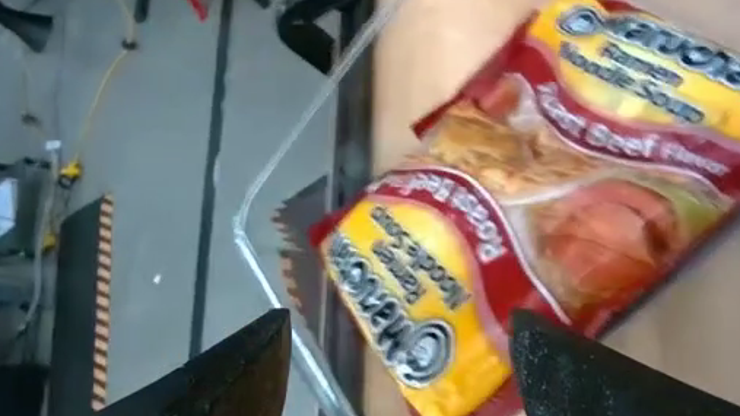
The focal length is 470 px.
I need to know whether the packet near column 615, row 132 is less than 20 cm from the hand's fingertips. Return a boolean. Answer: true
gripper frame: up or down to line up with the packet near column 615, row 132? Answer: up
